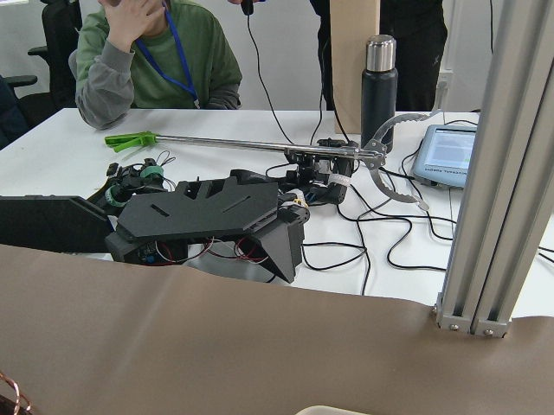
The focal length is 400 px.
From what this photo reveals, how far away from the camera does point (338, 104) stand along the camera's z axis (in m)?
0.94

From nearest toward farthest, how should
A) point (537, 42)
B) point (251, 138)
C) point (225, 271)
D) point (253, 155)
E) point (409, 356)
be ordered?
1. point (537, 42)
2. point (409, 356)
3. point (225, 271)
4. point (253, 155)
5. point (251, 138)

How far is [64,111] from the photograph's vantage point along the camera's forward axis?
129.6 centimetres

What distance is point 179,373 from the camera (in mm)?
423

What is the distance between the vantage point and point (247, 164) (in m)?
0.92

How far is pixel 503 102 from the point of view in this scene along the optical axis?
0.27m

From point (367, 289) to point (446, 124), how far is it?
0.48m

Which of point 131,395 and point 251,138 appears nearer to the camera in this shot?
point 131,395

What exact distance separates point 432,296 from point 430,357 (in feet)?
0.64

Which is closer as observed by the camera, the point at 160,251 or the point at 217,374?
the point at 217,374

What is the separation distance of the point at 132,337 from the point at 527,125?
44.2 cm

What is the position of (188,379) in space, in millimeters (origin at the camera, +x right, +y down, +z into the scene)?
(-93, 181, 416)

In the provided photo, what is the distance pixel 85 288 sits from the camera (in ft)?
1.75

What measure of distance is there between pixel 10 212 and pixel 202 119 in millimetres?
590

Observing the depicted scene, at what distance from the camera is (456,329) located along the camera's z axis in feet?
1.37

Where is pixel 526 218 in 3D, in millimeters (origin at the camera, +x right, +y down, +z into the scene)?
(199, 10, 319)

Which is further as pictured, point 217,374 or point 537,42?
point 217,374

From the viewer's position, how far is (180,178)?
2.981ft

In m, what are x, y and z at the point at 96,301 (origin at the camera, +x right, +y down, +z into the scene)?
(-0.233, 0.122, 0.514)

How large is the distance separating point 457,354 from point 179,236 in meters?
0.37

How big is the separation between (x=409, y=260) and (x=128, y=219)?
0.44 metres

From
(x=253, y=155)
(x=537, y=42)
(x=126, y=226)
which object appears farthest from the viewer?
(x=253, y=155)

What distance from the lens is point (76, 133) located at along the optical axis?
3.792 ft
